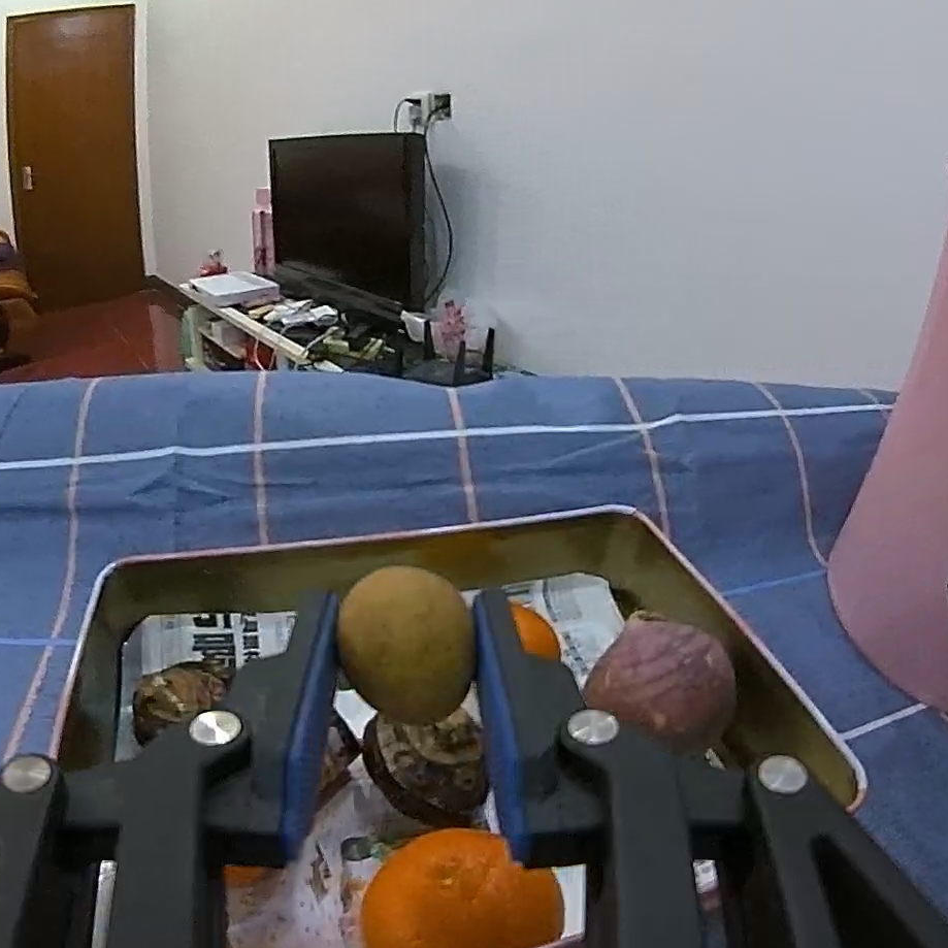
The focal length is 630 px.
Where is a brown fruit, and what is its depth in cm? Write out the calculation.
Location: (401, 626)
Edge pixels: (406, 566), (406, 722)
Size in pixels = 722 − 566 = 156 px
Actual size ≈ 2.8 cm
Distance from the camera = focal length × actual size / size in pixels = 630 × 2.8 / 156 = 11.3 cm
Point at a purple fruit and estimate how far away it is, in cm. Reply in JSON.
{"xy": [665, 678], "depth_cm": 15.5}
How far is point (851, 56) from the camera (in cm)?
65.1
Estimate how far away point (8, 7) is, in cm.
269.6
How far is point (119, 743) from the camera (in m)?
0.178
